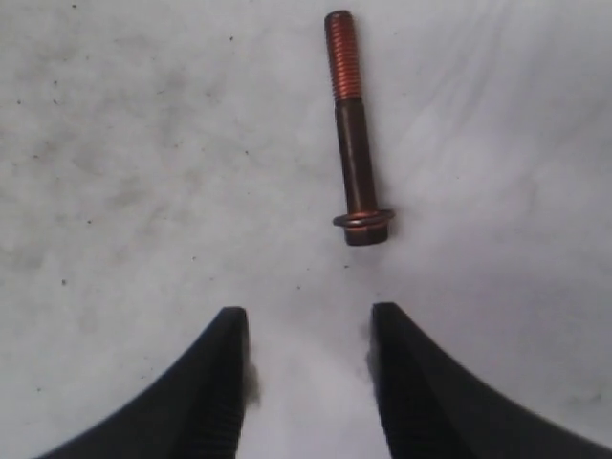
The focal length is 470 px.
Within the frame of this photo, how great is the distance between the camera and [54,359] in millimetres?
199

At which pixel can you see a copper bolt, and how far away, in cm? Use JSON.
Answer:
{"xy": [356, 135], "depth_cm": 15.4}

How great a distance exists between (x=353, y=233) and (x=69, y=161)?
0.113 m

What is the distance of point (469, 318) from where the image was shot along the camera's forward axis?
167 millimetres

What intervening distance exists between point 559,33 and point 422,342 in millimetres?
110

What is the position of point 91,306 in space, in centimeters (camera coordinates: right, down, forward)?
(-8.8, 3.9, 19.1)

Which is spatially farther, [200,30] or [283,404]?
[283,404]

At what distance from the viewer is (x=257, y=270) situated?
177 mm

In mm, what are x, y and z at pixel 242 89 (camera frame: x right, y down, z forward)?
(-23, -42, 165)

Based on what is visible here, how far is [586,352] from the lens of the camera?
162mm

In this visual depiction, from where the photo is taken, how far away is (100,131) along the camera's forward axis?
177 mm

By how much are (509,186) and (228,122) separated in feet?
0.325

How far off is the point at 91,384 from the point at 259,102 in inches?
5.39

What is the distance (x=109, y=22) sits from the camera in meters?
0.169

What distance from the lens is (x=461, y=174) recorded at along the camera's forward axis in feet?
0.520

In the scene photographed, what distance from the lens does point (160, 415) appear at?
71 millimetres

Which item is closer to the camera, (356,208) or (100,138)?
(356,208)
